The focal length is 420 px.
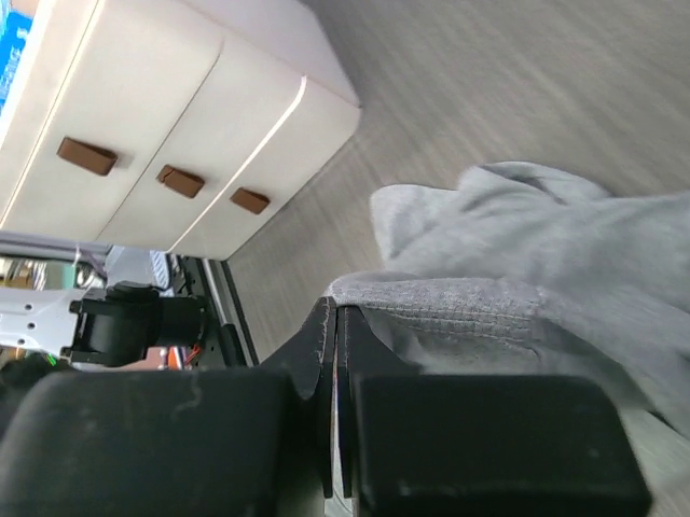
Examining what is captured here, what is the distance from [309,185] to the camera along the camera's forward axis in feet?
1.463

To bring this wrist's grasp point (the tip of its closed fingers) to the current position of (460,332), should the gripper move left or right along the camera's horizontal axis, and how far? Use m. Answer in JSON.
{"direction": "right", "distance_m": 0.046}

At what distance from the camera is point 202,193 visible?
1.342 feet

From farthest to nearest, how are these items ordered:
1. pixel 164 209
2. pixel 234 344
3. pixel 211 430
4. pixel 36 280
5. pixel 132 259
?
pixel 36 280
pixel 132 259
pixel 234 344
pixel 164 209
pixel 211 430

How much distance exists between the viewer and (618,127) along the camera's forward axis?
26.1 centimetres

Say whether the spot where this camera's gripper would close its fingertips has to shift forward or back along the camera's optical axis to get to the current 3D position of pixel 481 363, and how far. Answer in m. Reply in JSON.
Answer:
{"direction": "forward", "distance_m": 0.041}

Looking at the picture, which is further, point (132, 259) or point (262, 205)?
point (132, 259)

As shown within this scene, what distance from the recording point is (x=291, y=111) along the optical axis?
14.22 inches

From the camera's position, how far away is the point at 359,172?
40.1cm

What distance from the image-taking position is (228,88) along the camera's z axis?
1.054ft

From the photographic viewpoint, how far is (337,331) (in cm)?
11.3

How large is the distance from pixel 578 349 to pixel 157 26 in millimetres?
310

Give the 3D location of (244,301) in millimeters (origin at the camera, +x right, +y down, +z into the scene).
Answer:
(-121, 51, 498)

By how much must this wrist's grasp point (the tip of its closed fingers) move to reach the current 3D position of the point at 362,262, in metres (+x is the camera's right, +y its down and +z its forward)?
(0.017, -0.014, 0.235)

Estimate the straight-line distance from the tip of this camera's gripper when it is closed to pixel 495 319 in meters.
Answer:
0.060

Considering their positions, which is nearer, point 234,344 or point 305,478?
point 305,478

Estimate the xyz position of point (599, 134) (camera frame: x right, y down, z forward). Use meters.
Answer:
(0.162, -0.079, 0.267)

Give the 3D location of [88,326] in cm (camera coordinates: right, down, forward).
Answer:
(-25.9, 6.9, 42.0)

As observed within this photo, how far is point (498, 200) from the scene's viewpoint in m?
0.288

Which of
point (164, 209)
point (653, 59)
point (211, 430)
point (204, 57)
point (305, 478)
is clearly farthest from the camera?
point (164, 209)

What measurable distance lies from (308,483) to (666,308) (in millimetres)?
229

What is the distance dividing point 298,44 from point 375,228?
17.7cm

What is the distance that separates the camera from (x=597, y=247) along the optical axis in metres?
0.236

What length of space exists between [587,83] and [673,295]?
14.8 cm

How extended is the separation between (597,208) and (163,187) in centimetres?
34.6

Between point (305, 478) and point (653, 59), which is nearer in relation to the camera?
point (305, 478)

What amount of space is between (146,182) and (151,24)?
14.6cm
